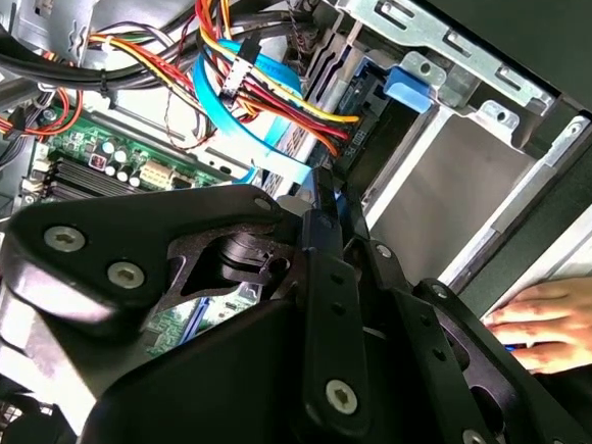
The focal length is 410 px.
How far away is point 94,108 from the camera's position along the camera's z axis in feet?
0.944

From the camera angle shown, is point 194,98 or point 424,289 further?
point 194,98

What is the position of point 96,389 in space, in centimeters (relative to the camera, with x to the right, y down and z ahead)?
(-3.1, 2.6, 6.3)

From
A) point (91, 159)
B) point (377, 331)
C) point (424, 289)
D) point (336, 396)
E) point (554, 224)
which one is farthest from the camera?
point (91, 159)

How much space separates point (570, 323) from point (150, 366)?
42.0 cm

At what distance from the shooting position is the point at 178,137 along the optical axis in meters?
0.300

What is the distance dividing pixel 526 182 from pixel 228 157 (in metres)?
0.214

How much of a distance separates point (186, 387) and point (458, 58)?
12.3 centimetres

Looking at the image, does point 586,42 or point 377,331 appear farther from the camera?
point 586,42

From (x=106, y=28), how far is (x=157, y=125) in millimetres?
69

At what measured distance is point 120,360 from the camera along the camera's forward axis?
6.9 cm

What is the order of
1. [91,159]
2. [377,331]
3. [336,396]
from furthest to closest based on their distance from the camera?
[91,159] → [377,331] → [336,396]

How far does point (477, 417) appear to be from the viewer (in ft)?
0.237

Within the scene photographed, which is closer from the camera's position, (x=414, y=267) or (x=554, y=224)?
(x=554, y=224)

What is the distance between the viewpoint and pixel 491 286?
0.554 ft

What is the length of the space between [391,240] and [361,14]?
0.584 ft

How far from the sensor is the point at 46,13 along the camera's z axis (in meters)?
0.213

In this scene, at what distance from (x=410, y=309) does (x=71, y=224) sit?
0.245ft

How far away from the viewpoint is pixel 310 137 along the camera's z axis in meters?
0.160

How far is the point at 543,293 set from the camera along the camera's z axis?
0.385 metres

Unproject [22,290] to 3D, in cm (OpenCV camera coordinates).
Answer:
(-4.6, 1.1, 6.8)

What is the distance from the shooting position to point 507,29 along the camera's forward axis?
120mm

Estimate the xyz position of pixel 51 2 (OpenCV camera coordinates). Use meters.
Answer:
(-0.126, -0.114, 0.211)
